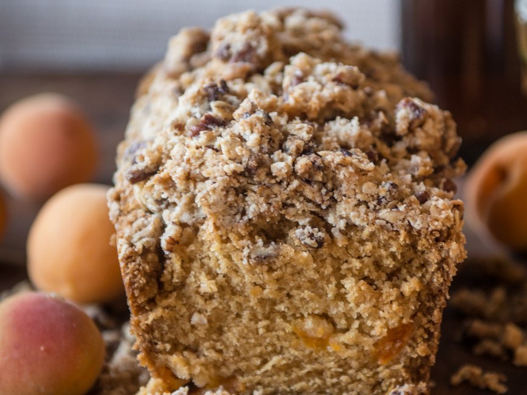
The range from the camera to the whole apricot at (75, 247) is 0.643m.
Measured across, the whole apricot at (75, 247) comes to 0.042m.
